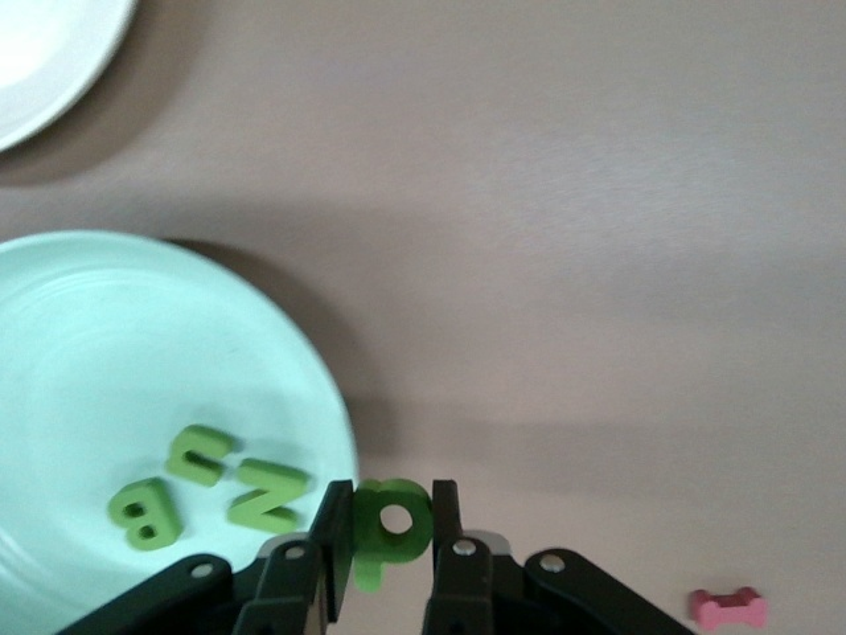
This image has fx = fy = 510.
Give me the range from the camera to the green letter at pixel x=142, y=509.
Relative to the camera, the green letter at pixel x=142, y=509 sits at a depth of 233 mm.

Determine the physical width of the green letter at pixel x=142, y=509.
The green letter at pixel x=142, y=509 is roughly 23 mm across.

